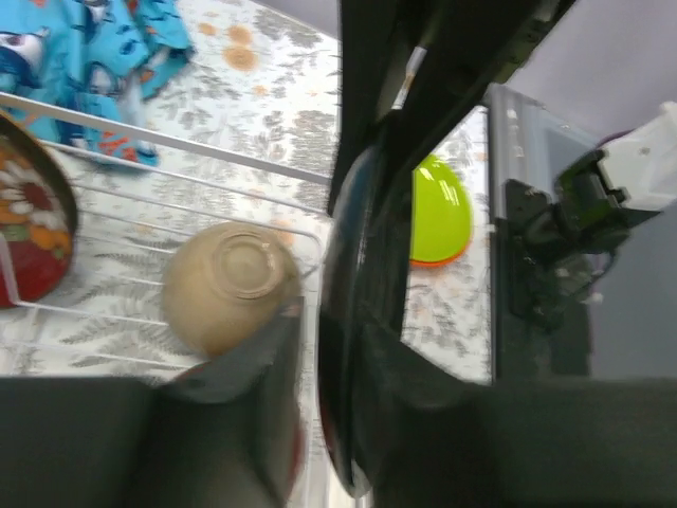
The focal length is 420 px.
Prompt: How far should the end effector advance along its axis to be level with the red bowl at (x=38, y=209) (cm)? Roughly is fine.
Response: 10

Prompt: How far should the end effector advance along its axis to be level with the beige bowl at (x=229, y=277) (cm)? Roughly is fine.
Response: 9

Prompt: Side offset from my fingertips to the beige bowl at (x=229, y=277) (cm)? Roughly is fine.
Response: 7 left

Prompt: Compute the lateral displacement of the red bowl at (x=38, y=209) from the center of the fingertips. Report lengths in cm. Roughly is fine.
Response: 18 left

